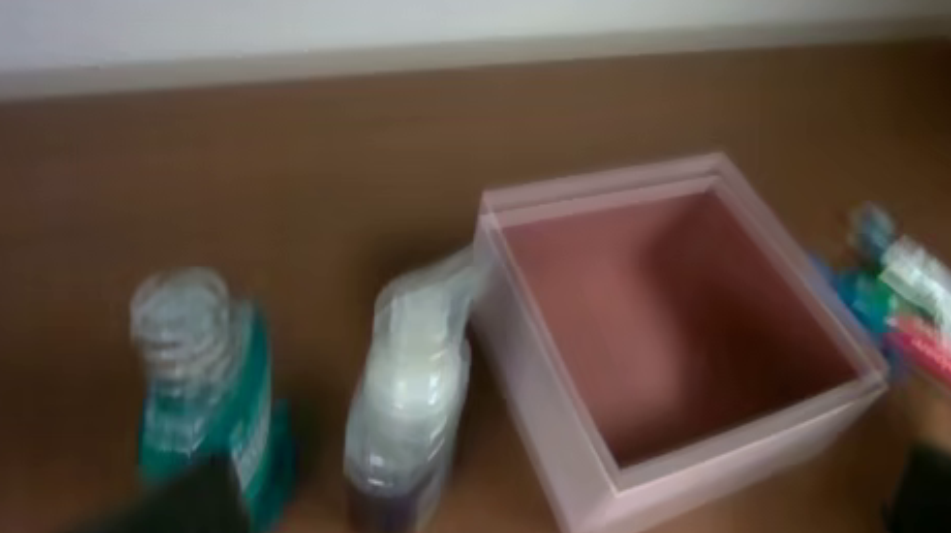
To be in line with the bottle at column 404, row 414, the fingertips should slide 2.7 in left.
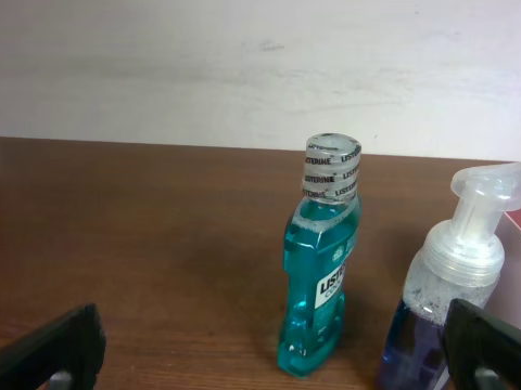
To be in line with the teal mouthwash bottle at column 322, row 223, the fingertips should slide 1.1 in right.
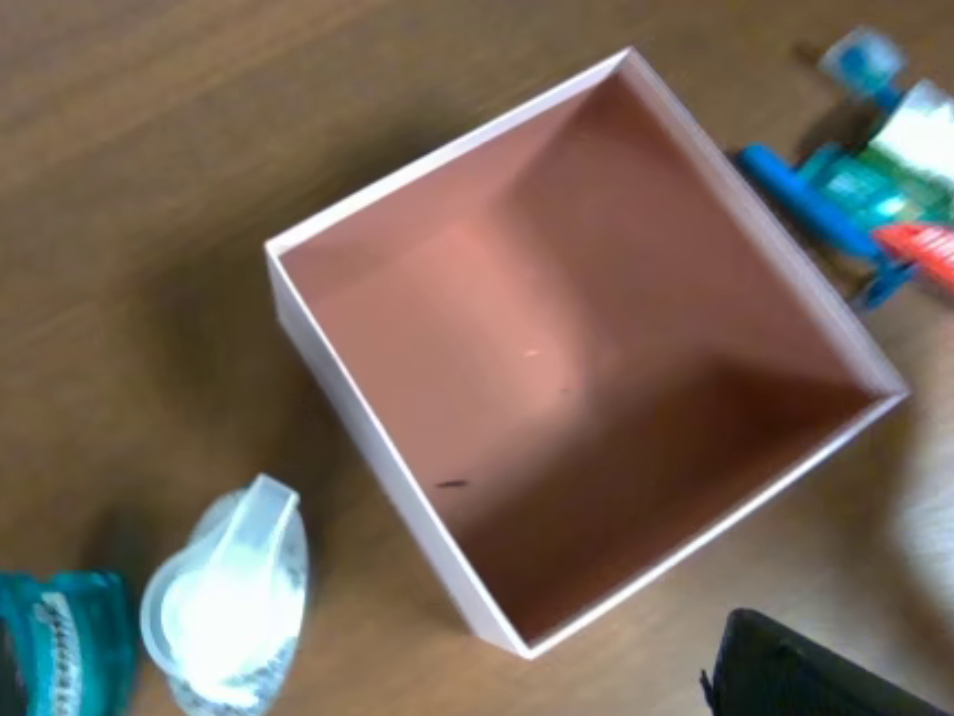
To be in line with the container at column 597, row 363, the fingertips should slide 4.7 in right.
